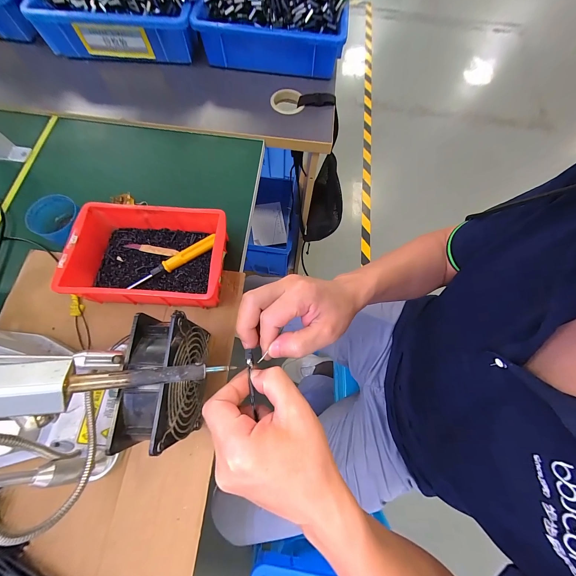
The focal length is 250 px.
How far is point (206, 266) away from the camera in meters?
0.370

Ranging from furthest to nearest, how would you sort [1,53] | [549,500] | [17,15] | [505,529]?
[1,53] > [17,15] > [505,529] > [549,500]

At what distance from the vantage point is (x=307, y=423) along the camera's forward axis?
0.194 m

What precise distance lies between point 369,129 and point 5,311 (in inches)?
70.57

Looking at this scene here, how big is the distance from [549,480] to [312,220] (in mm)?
676

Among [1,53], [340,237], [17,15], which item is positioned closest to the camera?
[17,15]

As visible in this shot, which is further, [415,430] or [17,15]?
[17,15]

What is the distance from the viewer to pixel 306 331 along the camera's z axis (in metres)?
0.242

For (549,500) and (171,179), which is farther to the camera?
(171,179)

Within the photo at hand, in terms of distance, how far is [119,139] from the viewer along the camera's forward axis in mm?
462

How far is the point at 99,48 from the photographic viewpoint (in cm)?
50.1

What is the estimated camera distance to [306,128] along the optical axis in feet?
1.757

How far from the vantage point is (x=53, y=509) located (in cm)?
29.7

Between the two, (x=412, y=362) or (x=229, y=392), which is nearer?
(x=229, y=392)

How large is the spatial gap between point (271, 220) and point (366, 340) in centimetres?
81.4

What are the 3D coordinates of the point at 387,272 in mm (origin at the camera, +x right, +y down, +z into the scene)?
(125, -20, 314)

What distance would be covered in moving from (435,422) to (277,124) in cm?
58.9

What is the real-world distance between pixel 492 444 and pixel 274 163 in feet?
3.815

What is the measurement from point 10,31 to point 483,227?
932mm

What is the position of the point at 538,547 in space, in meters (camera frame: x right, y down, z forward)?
(0.189, 0.195, 0.187)

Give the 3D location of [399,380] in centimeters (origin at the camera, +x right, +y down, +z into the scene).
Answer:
(18.9, 15.5, 42.0)

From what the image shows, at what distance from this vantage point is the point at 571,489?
17.0cm

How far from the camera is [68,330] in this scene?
0.345 meters
